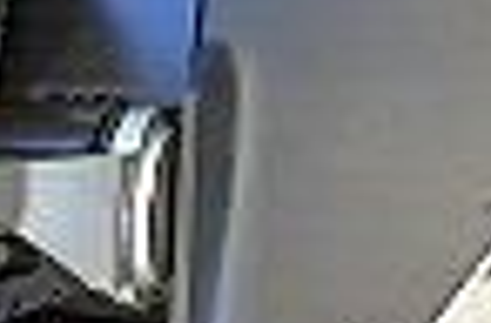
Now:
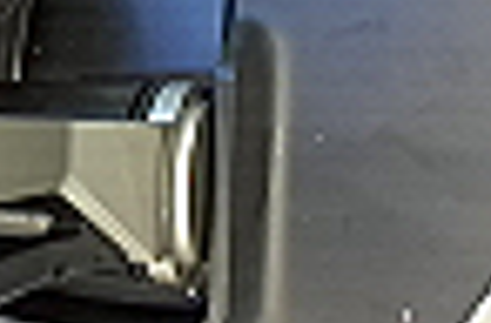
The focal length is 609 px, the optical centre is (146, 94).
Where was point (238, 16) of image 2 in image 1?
[205, 40]
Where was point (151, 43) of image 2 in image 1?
[122, 60]
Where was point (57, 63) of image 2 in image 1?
[29, 77]
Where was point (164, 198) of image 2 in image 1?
[124, 228]
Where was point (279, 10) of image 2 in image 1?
[246, 34]
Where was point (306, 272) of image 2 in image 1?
[264, 294]
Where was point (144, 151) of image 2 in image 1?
[103, 185]
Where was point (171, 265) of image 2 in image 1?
[131, 291]
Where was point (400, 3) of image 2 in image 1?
[364, 31]
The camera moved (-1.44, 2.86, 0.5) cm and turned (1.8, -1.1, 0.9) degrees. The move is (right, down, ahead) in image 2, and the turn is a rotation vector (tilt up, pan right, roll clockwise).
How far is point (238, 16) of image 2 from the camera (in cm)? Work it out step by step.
Match in image 1: (205, 40)
Lens distortion: small
Corrected for the turn = (205, 40) rotated by (-1.8, 1.1, -0.9) degrees = (216, 58)
Disparity in y = 58 - 16 = 42 px
Pixels from centre = 58 - 94 = -36 px
Depth = (focal length × move down - pixels from centre × move ahead) / disparity = (609 × 2.86 - (-36) × 0.5) / 42 = (1741.74 - (-18)) / 42 = 1759.74 / 42 = 41.9 cm
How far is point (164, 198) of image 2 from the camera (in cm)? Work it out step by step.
Match in image 1: (124, 228)
Lens distortion: small
Corrected for the turn = (124, 228) rotated by (-1.8, 1.1, -0.9) degrees = (138, 248)
Disparity in y = 248 - 198 = 50 px
Pixels from centre = 248 - 94 = 154 px
Depth = (focal length × move down - pixels from centre × move ahead) / disparity = (609 × 2.86 - 154 × 0.5) / 50 = (1741.74 - 77) / 50 = 1664.74 / 50 = 33.3 cm
